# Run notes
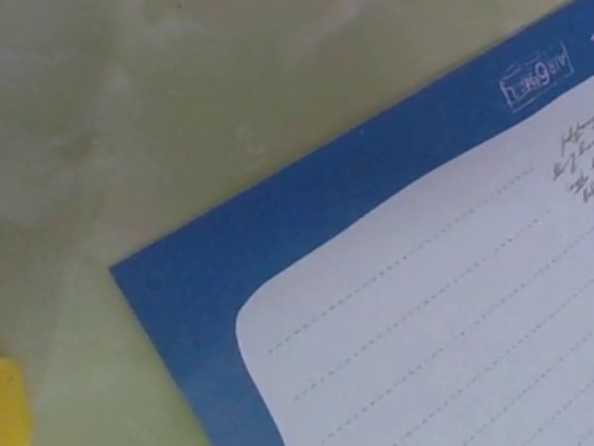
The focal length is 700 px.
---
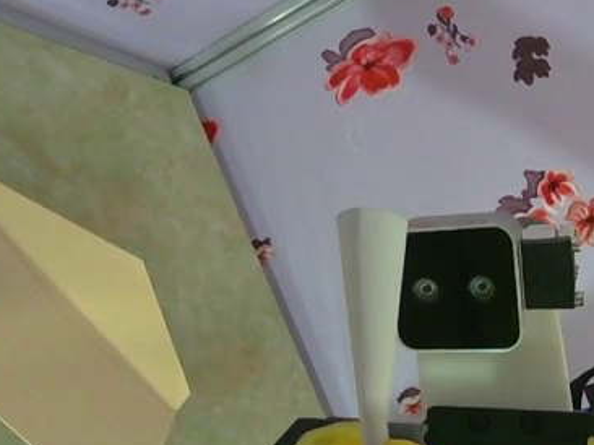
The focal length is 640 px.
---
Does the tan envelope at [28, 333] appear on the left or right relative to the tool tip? left
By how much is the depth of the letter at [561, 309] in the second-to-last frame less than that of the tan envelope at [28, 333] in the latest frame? 274 mm
